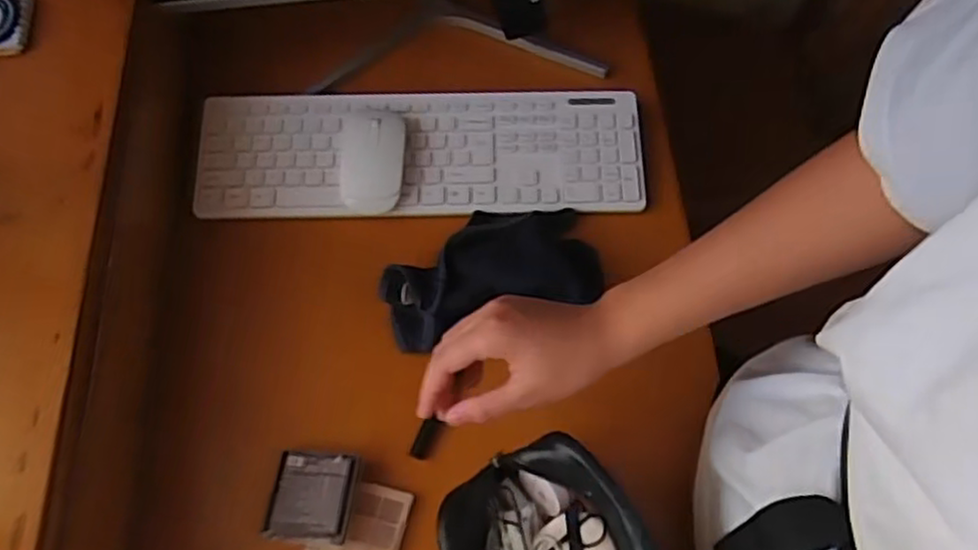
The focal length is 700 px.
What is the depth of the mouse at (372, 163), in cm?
67.2
